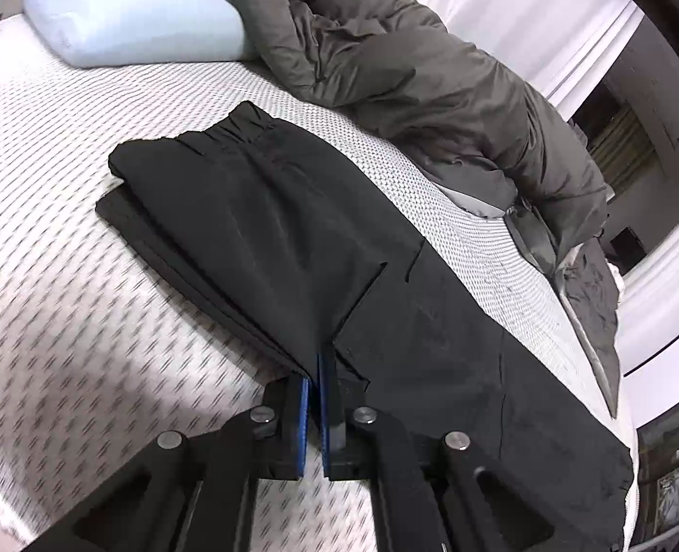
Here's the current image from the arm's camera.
Q: So how far away from us is the crumpled grey duvet located at 418,86 in this picture? Tell me briefly.
A: Depth: 42.8 cm.
Q: Report the depth value at the black pants located at 249,226. Tell me briefly.
A: Roughly 16.7 cm from the viewpoint.
Q: How far does the camera sit from the spot at pixel 179,334? Tell me briefly.
A: 14.2 cm or so.
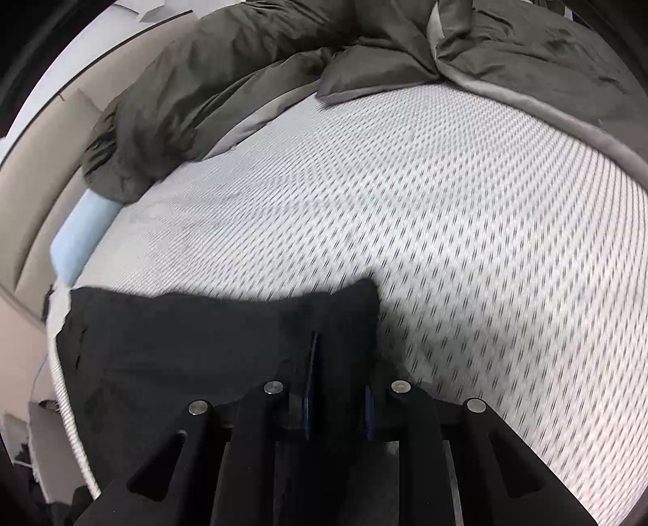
Q: So how far away from us is the bed located at 466,227 in this picture? Tell me briefly.
A: Depth: 13.9 cm.
Q: Report the depth value at the spot at pixel 364,96. Tell me briefly.
A: Roughly 28.9 cm from the viewpoint.
Q: How far does the camera sit from the spot at pixel 527,364? Tell me briefly.
A: 8.9 cm or so.
